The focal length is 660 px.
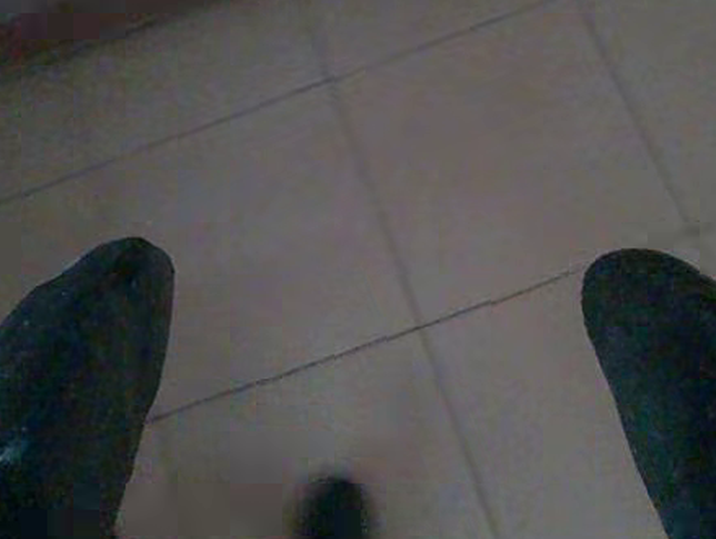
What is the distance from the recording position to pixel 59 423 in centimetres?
6.4

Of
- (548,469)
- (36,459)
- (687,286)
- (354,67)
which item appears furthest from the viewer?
(354,67)

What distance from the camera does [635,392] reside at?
9.0 centimetres

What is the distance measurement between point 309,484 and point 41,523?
622 millimetres

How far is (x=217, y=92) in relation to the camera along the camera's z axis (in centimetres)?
75.2

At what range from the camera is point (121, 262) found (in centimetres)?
8.7

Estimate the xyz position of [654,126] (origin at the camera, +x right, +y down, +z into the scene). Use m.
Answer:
(0.322, -0.156, 0.710)

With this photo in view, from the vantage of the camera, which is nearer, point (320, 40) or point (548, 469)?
point (548, 469)

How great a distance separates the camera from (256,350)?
68.7 cm

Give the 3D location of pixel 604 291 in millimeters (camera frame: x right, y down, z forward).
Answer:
(36, 3, 97)

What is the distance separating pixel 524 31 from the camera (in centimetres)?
74.2

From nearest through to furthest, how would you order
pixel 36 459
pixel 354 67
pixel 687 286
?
pixel 36 459
pixel 687 286
pixel 354 67

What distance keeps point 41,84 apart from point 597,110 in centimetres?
66.0

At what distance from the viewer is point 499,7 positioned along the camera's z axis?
0.750m

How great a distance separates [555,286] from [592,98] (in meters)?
0.216

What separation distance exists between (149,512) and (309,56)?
526 mm

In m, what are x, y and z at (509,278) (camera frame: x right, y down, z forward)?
(0.157, 0.009, 0.686)

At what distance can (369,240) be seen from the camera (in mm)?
704

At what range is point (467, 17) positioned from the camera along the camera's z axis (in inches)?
29.49

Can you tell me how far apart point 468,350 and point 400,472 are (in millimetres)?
140

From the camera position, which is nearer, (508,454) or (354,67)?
(508,454)

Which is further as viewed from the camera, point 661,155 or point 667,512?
point 661,155

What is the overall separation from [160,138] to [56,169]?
0.439 ft
